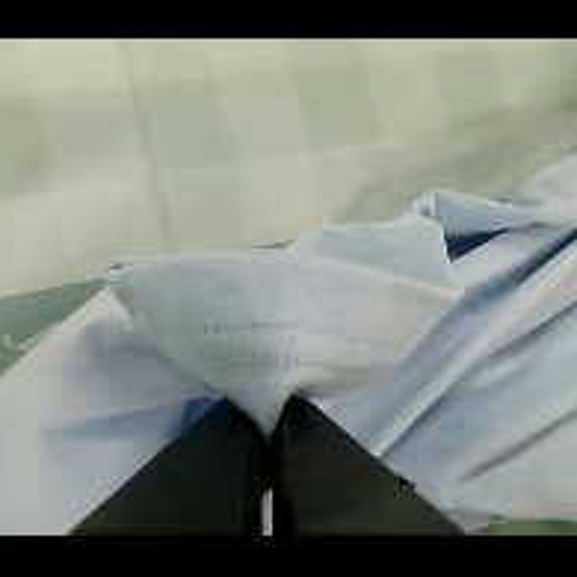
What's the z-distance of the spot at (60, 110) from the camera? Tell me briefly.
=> Maybe 11.4 in.
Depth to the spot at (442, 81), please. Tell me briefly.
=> I'd estimate 14.3 in.
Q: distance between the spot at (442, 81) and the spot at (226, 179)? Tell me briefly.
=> Roughly 5.1 in in a straight line.
